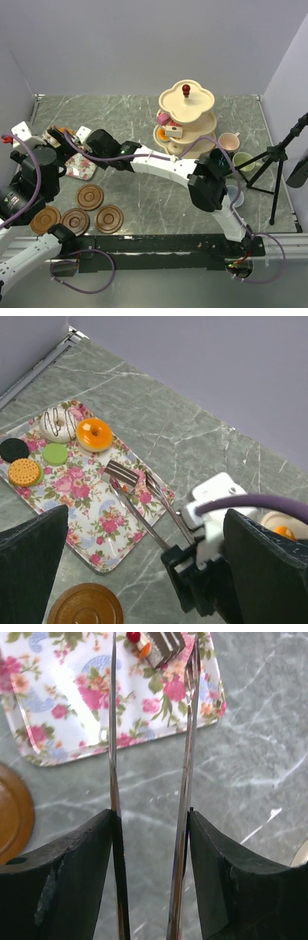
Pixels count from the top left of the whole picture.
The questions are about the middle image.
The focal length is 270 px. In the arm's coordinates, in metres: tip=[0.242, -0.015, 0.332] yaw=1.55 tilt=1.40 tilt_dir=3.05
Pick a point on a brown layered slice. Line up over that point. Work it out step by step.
Brown layered slice: at (122, 473)
Where the gripper would land: (70, 586)
Error right in the picture ≈ 0.059 m
Error up in the picture ≈ 0.199 m
Picture right, in the arm's axes = (cos(yaw), sin(yaw)) = (cos(1.55), sin(1.55)) = (0.021, 1.000)
Picture up, in the arm's axes = (-sin(yaw), cos(yaw)) = (-1.000, 0.021)
Move = error right × picture right + error up × picture up = 0.059 × (0.021, 1.000) + 0.199 × (-1.000, 0.021) = (-0.198, 0.063) m
Target = tip + move = (0.242, -0.015) + (-0.198, 0.063) = (0.044, 0.048) m
Length of the move = √((-0.198)² + 0.063²) = 0.208 m
Lined up to begin with (within 0.02 m)? 0.208 ≥ 0.02, so no
